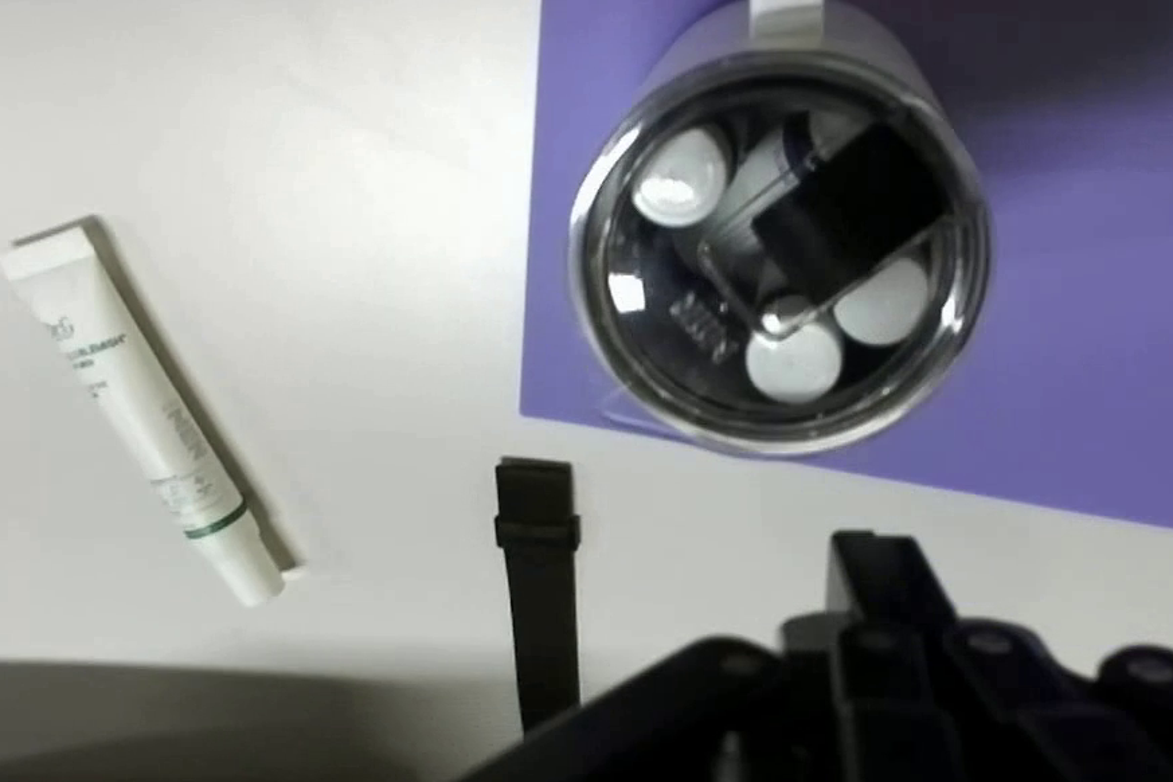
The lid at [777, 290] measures 82 mm across.
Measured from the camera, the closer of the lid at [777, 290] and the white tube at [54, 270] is the lid.
